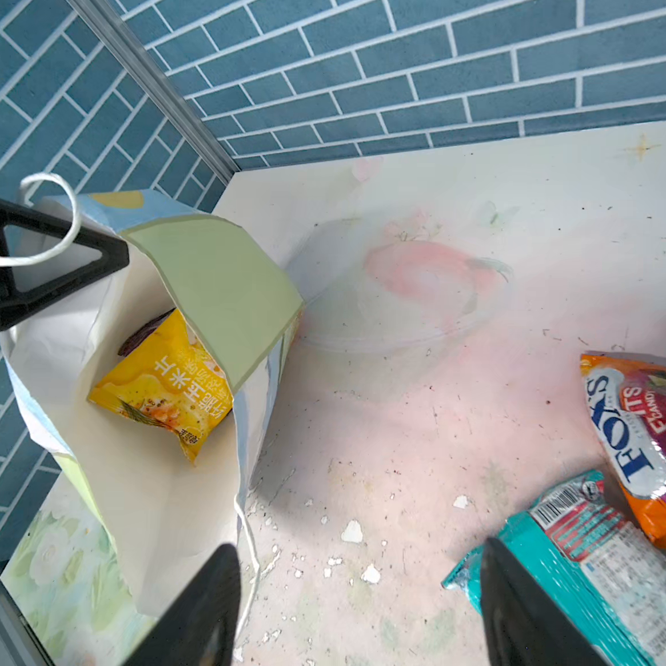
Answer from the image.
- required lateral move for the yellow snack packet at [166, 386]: left
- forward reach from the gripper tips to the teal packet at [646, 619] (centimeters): 6.4
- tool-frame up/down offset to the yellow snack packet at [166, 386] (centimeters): 11.7 down
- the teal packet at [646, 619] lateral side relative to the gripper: right
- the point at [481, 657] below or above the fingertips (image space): below
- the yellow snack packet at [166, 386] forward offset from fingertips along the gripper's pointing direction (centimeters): 25.2
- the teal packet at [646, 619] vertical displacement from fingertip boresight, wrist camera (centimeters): 14.1 down
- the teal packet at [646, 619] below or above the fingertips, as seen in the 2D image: below
